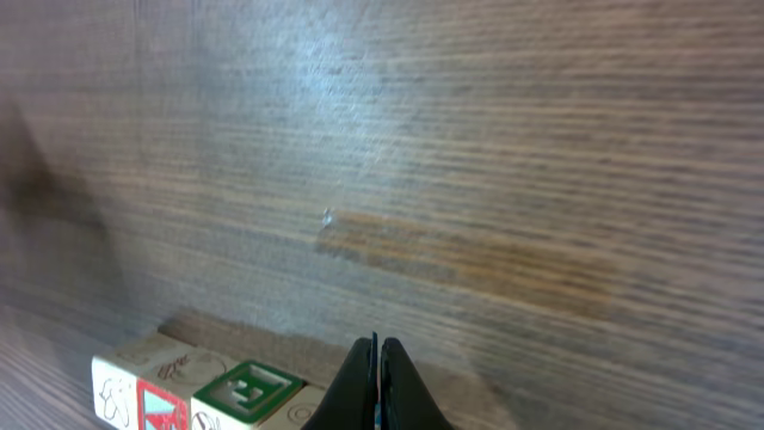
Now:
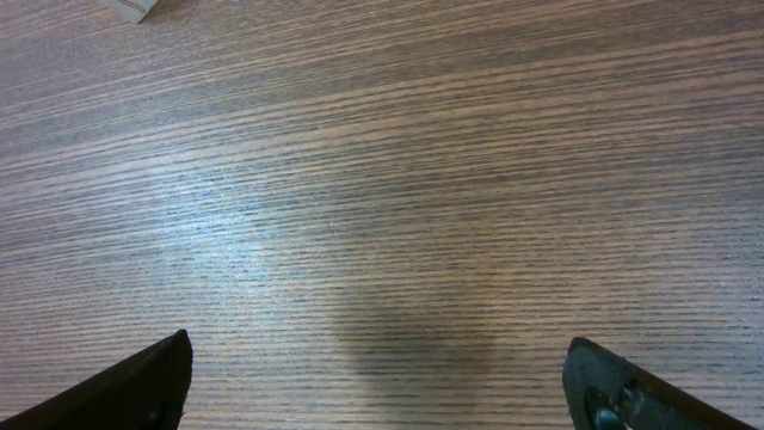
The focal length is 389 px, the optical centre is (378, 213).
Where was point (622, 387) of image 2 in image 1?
on the gripper
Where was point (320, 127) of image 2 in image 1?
out of view
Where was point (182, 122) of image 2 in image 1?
out of view
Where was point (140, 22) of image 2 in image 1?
out of view
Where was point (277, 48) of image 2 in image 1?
out of view
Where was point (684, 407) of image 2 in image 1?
on the gripper
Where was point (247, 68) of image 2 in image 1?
out of view
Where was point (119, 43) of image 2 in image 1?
out of view
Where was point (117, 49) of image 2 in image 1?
out of view
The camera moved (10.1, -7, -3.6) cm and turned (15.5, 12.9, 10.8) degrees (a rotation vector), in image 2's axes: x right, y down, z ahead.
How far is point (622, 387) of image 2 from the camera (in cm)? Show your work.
Match in image 1: it moves with the camera, so can't triangulate
Estimated depth ≈ 7.3 cm
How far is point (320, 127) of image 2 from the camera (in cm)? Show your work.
Match in image 1: out of view, so can't triangulate
Estimated depth ≈ 14.6 cm
